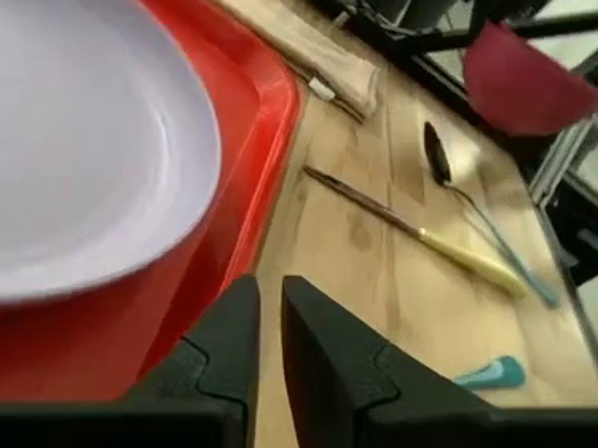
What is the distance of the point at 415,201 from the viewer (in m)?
0.468

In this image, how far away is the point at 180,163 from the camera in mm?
256

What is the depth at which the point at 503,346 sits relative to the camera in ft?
1.304

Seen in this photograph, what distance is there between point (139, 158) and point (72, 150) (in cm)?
3.4

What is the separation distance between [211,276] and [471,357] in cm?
20.8

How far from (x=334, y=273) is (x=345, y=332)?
0.799ft

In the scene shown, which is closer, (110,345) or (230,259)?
(110,345)

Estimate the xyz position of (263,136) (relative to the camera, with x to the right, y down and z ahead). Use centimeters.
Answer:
(-2.5, -5.9, 35.0)

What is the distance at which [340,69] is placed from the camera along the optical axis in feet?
1.751

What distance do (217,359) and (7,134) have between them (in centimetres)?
20.2

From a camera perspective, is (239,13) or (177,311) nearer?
(177,311)

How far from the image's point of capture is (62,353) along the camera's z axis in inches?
7.03

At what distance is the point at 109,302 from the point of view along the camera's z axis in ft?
0.669

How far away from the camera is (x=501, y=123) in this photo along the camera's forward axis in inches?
21.99

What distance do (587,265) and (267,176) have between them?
71.6 centimetres

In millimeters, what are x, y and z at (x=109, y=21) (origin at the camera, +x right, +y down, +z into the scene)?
(-112, -120, 291)

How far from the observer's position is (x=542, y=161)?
0.735 meters

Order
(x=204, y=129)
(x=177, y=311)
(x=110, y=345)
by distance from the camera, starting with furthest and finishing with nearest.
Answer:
(x=204, y=129), (x=177, y=311), (x=110, y=345)

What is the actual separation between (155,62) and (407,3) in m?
1.752

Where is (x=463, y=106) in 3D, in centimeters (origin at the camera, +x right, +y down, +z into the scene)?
(22.1, -16.2, 74.0)

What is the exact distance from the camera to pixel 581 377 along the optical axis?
0.443 m

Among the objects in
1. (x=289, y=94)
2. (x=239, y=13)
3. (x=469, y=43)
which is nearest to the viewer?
(x=289, y=94)
